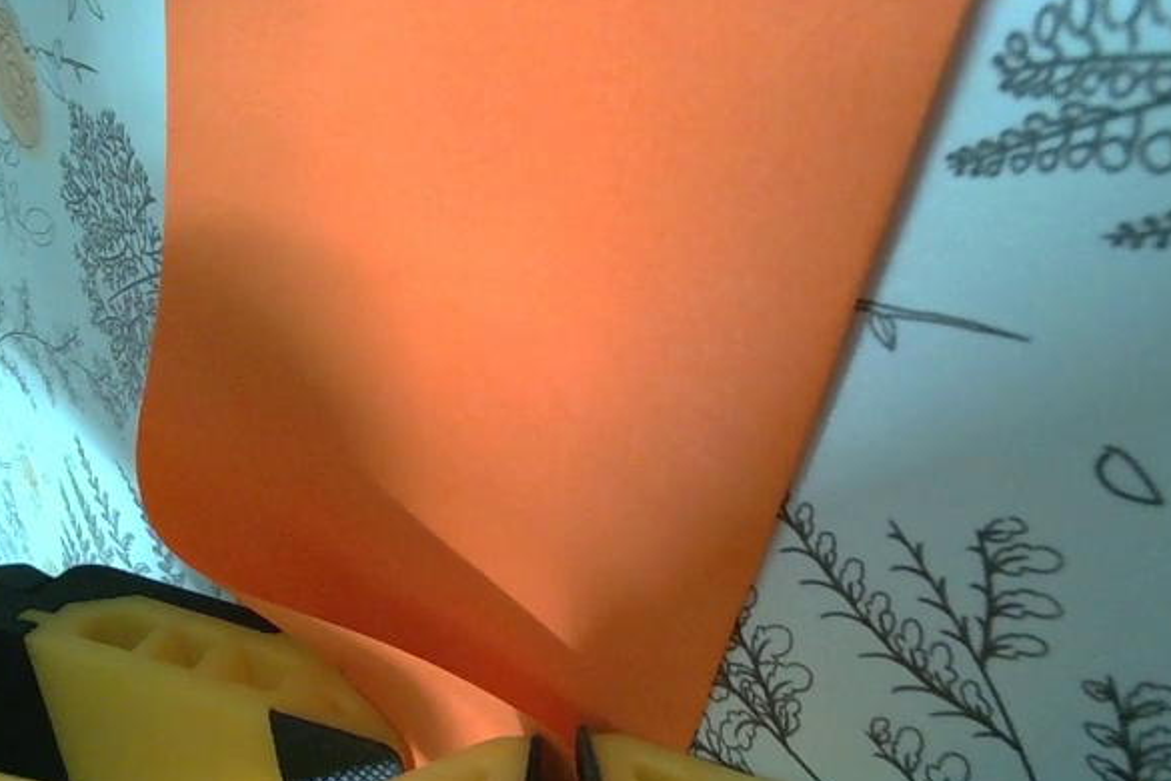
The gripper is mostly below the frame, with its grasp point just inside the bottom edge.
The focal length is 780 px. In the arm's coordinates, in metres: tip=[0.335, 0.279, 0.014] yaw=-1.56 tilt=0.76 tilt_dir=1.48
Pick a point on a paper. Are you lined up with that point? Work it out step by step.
Paper: pixel (549, 295)
Spot straight below the gripper: (578, 758)
Error right in the picture ~ -0.002 m
Error up in the picture ~ 0.055 m
Picture right, in the arm's axes = (cos(yaw), sin(yaw)) = (cos(-1.56), sin(-1.56)) = (0.011, -1.000)
Picture up, in the arm's axes = (-sin(yaw), cos(yaw)) = (1.000, 0.011)
Move = error right * picture right + error up * picture up = -0.002 * (0.011, -1.000) + 0.055 * (1.000, 0.011) = (0.055, 0.003) m
New position = tip + move = (0.335, 0.279) + (0.055, 0.003) = (0.390, 0.282) m
Distance to move = sqrt(0.055**2 + 0.003**2) = 0.055 m
Lined up (within 0.02 m)? 0.055 >= 0.02, so no
